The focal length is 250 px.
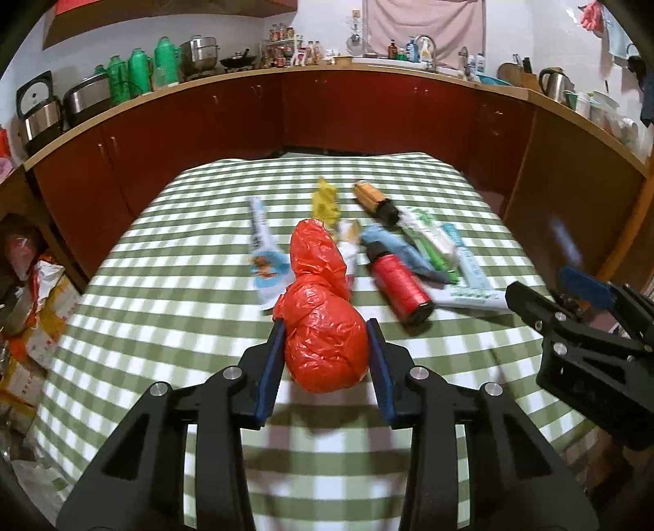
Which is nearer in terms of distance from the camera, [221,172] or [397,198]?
[397,198]

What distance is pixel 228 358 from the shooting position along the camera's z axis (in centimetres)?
14.9

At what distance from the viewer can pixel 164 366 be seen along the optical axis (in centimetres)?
14.0

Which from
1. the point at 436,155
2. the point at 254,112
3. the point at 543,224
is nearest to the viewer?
the point at 543,224

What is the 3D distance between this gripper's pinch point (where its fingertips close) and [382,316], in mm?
56

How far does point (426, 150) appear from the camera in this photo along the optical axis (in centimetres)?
160.5

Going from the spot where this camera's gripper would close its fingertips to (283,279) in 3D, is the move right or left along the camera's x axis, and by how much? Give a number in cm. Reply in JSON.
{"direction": "left", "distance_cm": 3.2}

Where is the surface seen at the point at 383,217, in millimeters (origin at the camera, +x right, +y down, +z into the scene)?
(54, -47, 243)

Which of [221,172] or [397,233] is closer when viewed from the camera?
[397,233]

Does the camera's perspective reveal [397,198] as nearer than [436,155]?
Yes

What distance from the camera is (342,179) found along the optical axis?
1.088ft

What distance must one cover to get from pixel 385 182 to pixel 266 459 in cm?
32.9

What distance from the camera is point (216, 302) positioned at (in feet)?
0.596

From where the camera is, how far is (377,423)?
118 millimetres

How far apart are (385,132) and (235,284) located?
180.3 centimetres

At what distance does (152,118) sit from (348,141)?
1.402 m

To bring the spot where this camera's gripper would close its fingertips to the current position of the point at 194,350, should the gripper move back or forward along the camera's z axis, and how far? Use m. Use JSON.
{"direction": "forward", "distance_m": 0.020}

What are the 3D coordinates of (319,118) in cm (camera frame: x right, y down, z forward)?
(-6.5, -112.5, 172.3)

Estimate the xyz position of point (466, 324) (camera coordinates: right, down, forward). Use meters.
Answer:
(0.102, 0.045, 0.163)

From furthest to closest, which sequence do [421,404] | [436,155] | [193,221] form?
1. [436,155]
2. [193,221]
3. [421,404]

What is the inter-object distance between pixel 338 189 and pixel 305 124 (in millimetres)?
1814

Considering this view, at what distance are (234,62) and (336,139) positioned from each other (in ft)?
3.405

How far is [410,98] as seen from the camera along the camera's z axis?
1380mm

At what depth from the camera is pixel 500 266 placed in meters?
0.207

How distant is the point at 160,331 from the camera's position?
0.160m

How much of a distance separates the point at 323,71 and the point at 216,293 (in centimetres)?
189.5

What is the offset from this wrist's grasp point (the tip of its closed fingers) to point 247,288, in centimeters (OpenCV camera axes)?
(-6.4, -1.6, 6.2)
